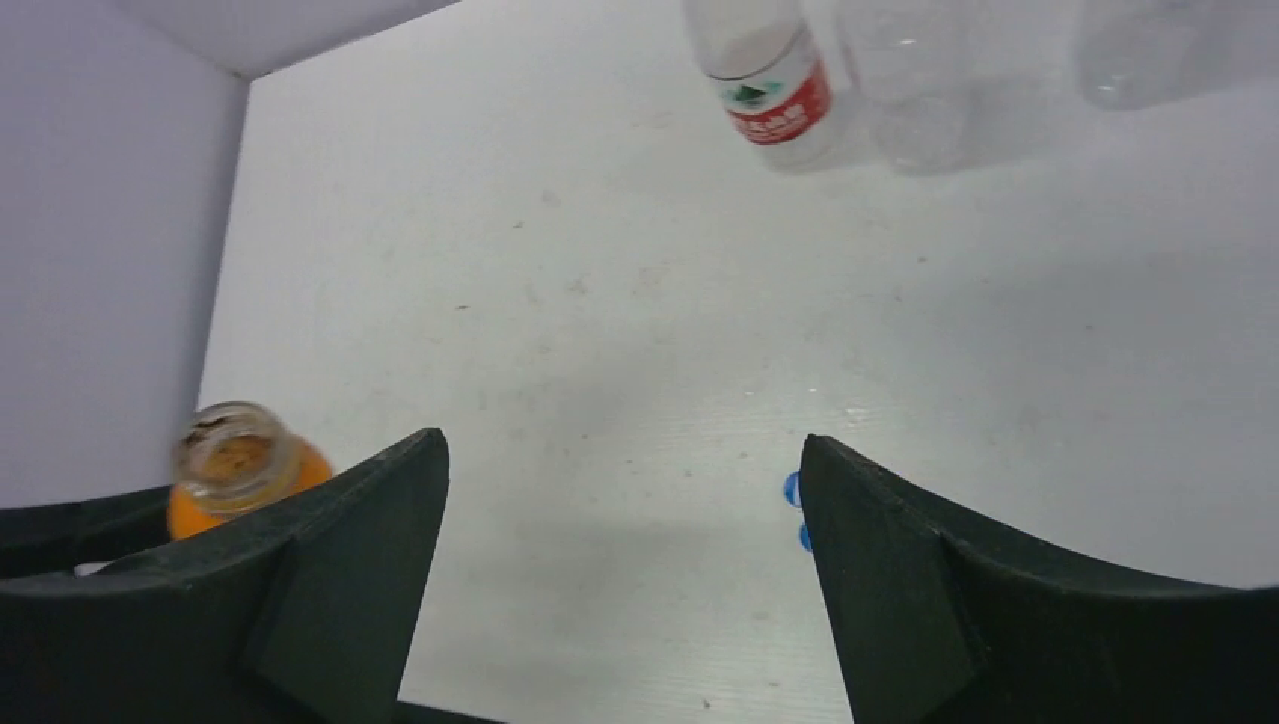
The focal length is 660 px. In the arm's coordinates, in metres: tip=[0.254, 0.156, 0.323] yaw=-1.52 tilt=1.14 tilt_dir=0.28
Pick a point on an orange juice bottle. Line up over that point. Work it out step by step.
Orange juice bottle: at (246, 463)
Spot straight below the gripper: (844, 483)
Error right in the image ≈ -0.159 m
Error up in the image ≈ 0.000 m
Image right, in the arm's axes = (cos(yaw), sin(yaw)) = (cos(-1.52), sin(-1.52)) = (0.051, -0.999)
Image up, in the arm's axes = (-sin(yaw), cos(yaw)) = (0.999, 0.051)
Move = error right × image right + error up × image up = -0.159 × (0.051, -0.999) + 0.000 × (0.999, 0.051) = (-0.008, 0.159) m
New position = tip + move = (0.254, 0.156) + (-0.008, 0.159) = (0.246, 0.315) m
Distance to move = √((-0.008)² + 0.159²) = 0.159 m
Lined up before moving (within 0.02 m)? 0.159 ≥ 0.02, so no
